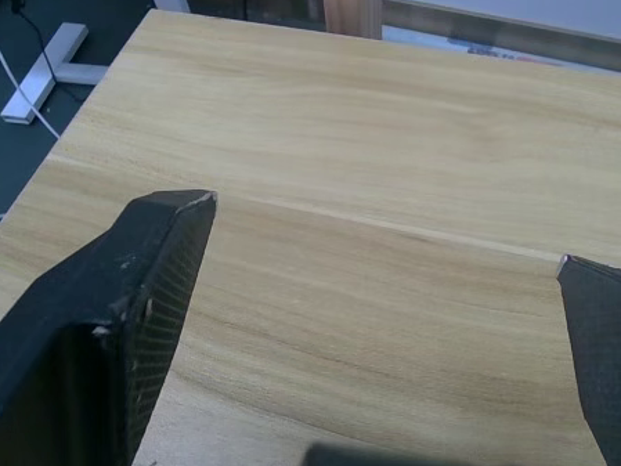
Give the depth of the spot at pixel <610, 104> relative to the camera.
The camera is 22.2 centimetres from the spot at pixel <610, 104>.
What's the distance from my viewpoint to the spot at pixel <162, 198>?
The depth is 8.6 centimetres.
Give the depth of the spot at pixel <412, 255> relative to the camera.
The camera is 19.8 centimetres from the spot at pixel <412, 255>.
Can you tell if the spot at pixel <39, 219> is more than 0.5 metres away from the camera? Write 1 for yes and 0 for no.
0
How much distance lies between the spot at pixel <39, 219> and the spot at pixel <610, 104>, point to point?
Estimated: 24.7 centimetres.
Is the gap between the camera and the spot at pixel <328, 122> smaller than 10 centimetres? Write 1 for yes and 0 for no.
0
